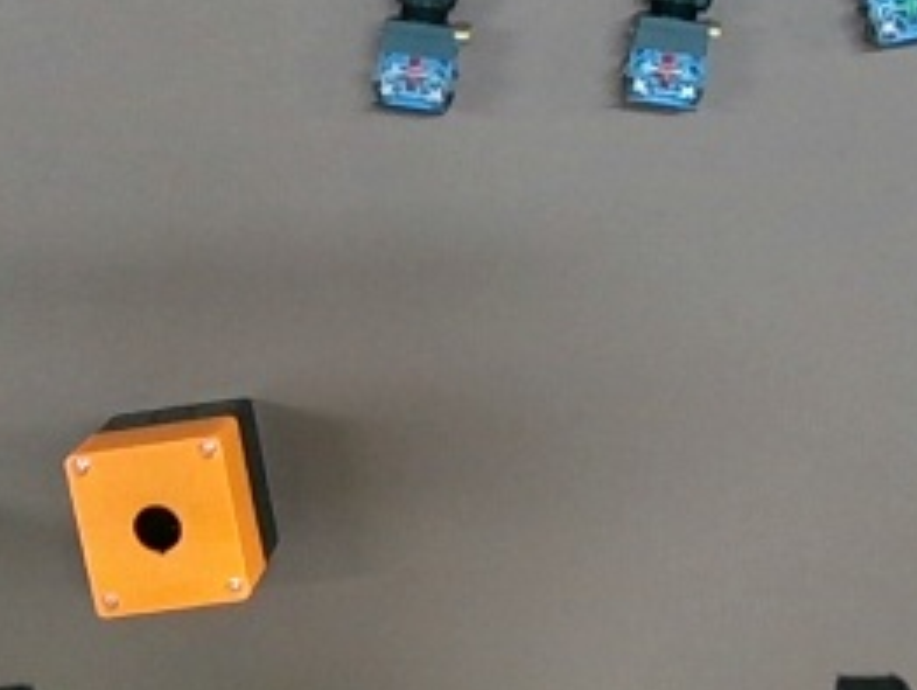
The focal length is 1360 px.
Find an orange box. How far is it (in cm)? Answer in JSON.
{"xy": [173, 488], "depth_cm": 60.2}
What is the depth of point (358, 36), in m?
0.631
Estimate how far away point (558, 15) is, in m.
0.626
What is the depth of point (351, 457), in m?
0.661
